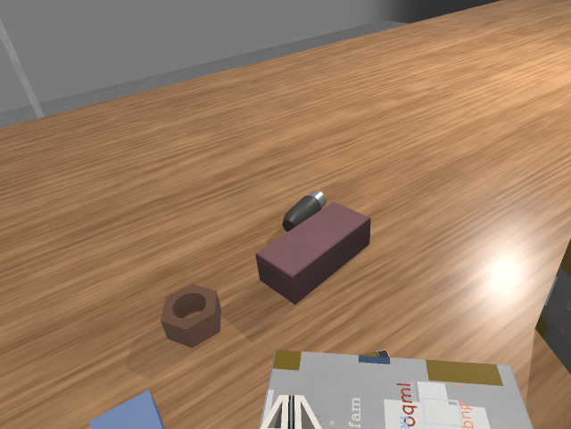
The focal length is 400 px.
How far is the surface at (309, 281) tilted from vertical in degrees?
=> 0°
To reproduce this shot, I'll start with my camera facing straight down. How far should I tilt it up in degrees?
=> 56°
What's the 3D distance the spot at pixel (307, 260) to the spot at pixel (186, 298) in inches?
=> 3 inches
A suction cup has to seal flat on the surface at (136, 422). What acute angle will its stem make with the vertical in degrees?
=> 0°
